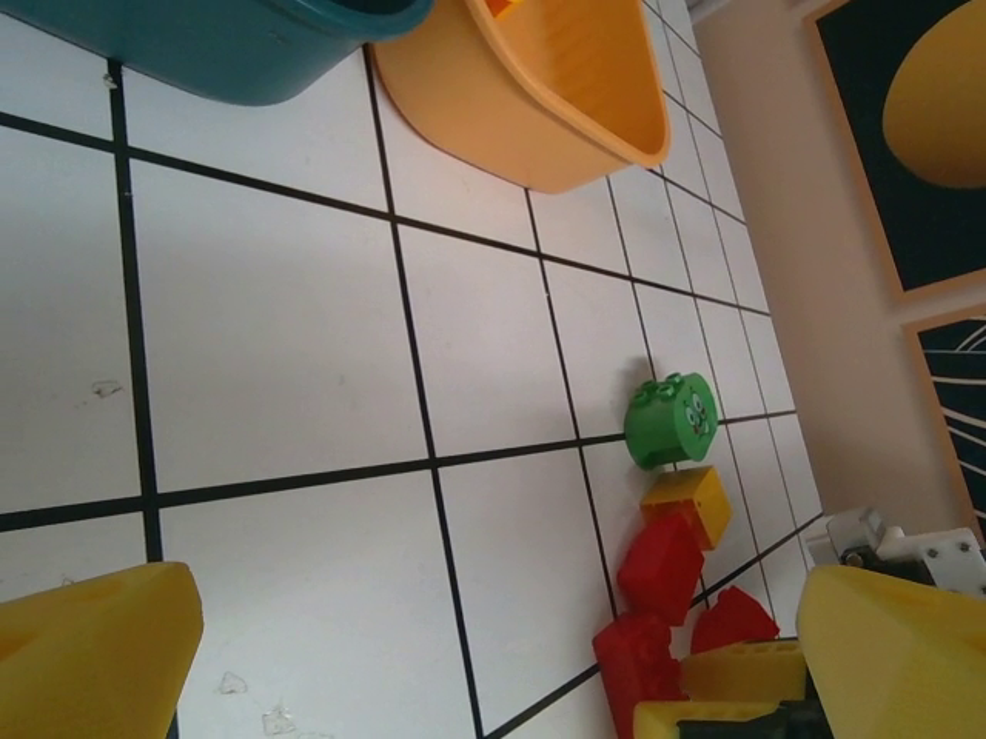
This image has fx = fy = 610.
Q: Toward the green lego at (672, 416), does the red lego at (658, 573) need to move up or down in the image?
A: up
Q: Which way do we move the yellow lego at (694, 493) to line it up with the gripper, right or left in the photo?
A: left
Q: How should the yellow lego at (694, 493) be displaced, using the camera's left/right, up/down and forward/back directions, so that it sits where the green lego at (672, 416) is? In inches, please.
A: 0.4 inches to the left, 1.6 inches up, 0.2 inches forward
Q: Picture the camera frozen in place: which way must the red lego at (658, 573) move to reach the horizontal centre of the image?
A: left
